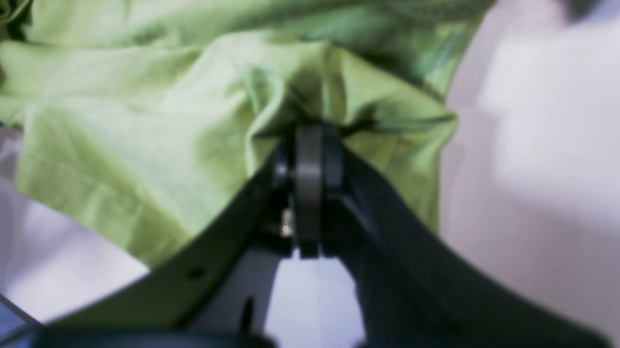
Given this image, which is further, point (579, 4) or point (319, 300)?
point (319, 300)

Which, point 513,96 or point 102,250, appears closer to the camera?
point 513,96

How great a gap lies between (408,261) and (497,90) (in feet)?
0.229

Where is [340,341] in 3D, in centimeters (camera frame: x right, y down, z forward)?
(1.3, 7.0, 13.4)

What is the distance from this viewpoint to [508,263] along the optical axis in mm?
106

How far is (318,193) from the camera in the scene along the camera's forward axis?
0.088 m

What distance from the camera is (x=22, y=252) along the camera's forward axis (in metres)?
0.205

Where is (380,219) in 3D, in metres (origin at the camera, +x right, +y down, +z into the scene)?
(0.016, 0.010, 0.072)

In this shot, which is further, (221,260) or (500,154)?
(500,154)

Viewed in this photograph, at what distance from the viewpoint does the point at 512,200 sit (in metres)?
0.102

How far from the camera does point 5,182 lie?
0.655ft

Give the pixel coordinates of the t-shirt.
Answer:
[147, 102]

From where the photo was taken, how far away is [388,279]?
0.212ft

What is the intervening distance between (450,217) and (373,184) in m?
0.042

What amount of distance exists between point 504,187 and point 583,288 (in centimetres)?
4.0

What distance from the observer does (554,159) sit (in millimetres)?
96

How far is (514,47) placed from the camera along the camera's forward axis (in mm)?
94

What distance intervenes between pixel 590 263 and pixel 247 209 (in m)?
0.107
